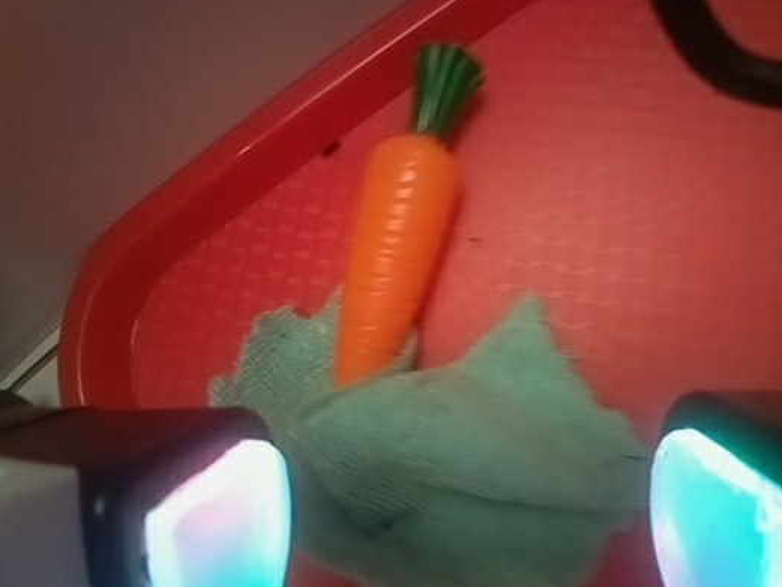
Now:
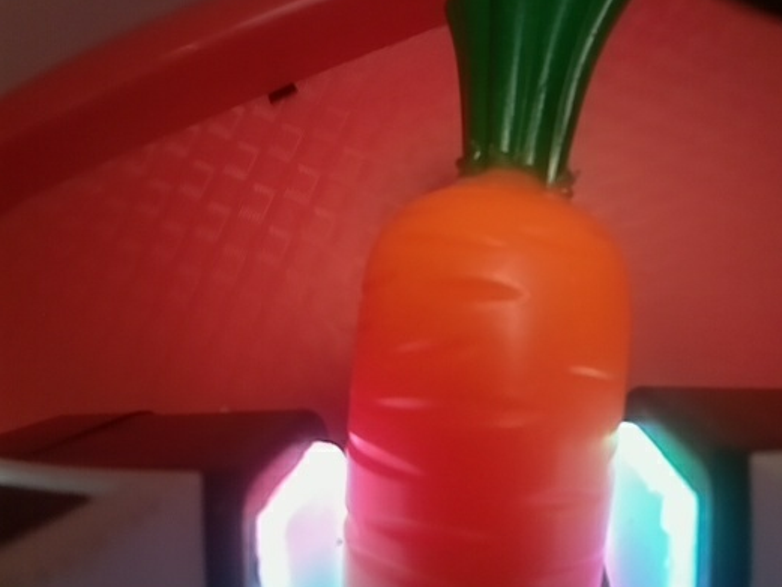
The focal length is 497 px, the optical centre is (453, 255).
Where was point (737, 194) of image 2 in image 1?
[674, 120]
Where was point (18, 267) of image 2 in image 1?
[185, 281]
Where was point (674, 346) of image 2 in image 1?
[647, 239]
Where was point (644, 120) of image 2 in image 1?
[592, 85]
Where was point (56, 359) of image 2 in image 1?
[221, 336]
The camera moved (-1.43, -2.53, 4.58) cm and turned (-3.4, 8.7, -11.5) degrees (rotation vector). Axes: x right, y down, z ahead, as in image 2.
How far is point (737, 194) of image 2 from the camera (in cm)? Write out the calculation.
In image 1: (674, 120)
Lens distortion: too large to triangulate
Estimated depth ≈ 11.8 cm
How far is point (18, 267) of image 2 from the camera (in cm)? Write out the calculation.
In image 1: (185, 281)
Lens distortion: too large to triangulate
Estimated depth ≈ 11.3 cm
